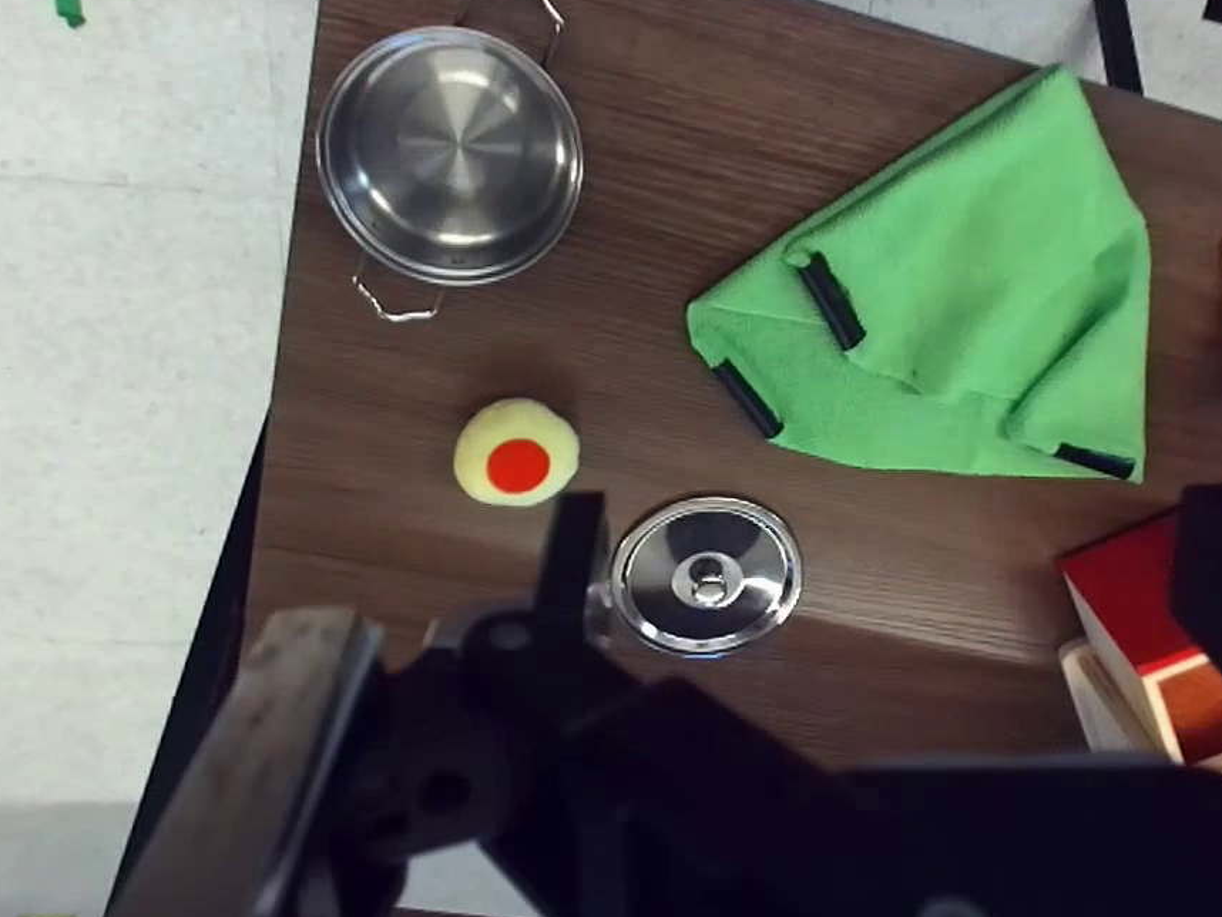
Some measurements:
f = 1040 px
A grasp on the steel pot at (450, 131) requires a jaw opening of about 10.0 centimetres.
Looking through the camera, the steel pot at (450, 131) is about 41.3 centimetres away.
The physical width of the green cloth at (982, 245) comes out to 18.0 centimetres.
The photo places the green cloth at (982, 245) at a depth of 45.7 centimetres.
